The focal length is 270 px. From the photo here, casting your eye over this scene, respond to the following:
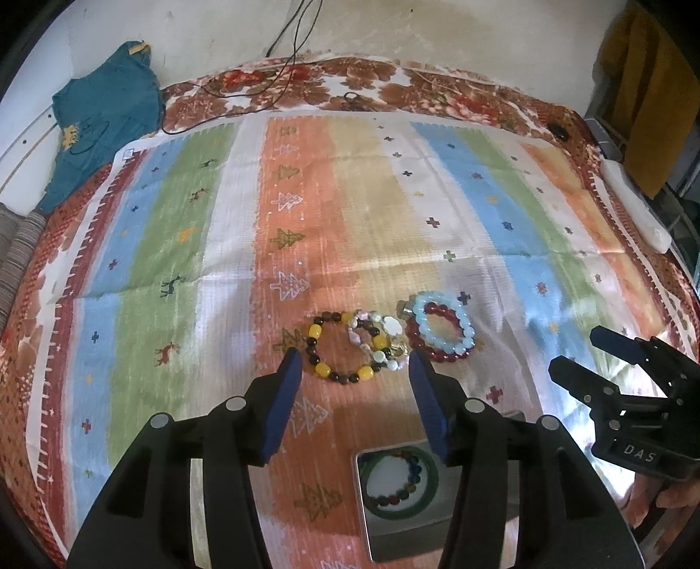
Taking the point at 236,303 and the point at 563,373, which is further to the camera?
the point at 236,303

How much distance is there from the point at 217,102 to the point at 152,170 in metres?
0.29

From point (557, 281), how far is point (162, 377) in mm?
533

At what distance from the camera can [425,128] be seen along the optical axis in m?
0.52

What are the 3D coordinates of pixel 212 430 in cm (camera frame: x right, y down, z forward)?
(-4.2, 4.2, 6.3)

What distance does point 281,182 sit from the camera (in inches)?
14.48

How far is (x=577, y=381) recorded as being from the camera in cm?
10.8

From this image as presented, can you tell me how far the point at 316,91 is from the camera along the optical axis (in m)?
0.56

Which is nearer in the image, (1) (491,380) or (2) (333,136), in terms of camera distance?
(1) (491,380)

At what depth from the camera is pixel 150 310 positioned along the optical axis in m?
0.24

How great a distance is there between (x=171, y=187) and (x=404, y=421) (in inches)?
18.76

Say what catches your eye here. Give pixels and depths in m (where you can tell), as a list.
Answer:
- metal tin [372, 521]
- floral blanket [394, 88]: 0.593 m
- striped cloth [245, 228]: 0.318 m
- green bangle [431, 486]
- teal garment [105, 118]
- multicoloured bracelet [409, 484]

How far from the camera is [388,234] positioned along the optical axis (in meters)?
0.33

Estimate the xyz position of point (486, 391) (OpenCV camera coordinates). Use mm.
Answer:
(137, 107, 242)

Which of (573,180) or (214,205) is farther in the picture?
(573,180)

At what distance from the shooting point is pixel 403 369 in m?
0.25

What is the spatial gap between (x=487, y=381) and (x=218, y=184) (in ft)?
1.47

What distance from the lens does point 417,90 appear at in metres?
0.60
